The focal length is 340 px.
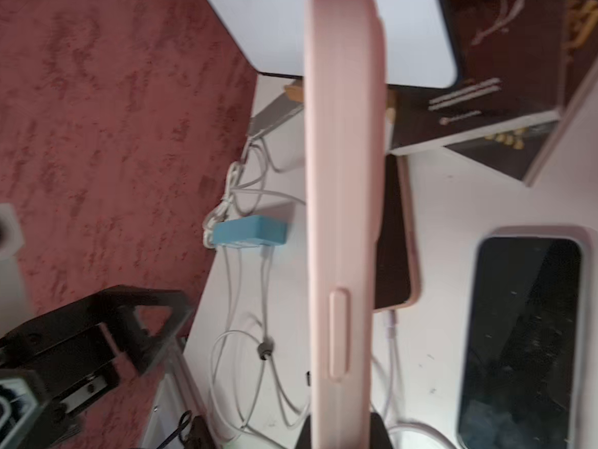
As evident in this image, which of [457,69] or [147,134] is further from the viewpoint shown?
[147,134]

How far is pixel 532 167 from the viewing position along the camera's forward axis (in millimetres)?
231

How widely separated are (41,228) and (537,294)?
685 millimetres

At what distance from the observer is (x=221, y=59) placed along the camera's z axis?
0.669 meters

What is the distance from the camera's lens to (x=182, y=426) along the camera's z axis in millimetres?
553

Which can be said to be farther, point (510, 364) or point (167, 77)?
point (167, 77)

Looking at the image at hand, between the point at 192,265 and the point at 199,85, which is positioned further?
the point at 192,265

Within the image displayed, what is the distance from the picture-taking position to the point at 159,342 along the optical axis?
26.0 centimetres

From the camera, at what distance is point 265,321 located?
49.1 cm

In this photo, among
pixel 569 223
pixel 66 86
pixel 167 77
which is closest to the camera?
pixel 569 223

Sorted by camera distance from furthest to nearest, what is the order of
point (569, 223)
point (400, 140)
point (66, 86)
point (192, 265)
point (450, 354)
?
point (192, 265) > point (66, 86) > point (400, 140) > point (450, 354) > point (569, 223)

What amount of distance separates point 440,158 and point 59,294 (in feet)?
2.129

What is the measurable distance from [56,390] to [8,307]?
2.25 inches

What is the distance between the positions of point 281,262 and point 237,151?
1.031 feet

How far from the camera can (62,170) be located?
0.594 metres

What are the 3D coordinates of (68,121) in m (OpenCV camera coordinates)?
(-0.350, -0.147, 0.583)

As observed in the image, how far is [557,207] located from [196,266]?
25.96 inches

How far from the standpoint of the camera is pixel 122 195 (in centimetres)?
64.5

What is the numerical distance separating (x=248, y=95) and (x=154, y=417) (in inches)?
25.18

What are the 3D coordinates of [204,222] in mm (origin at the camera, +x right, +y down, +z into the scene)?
(-181, -3, 709)

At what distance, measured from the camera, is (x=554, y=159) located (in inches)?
9.09

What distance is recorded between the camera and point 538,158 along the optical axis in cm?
22.9

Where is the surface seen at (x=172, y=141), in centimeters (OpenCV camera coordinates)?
(-22.4, -13.9, 66.2)
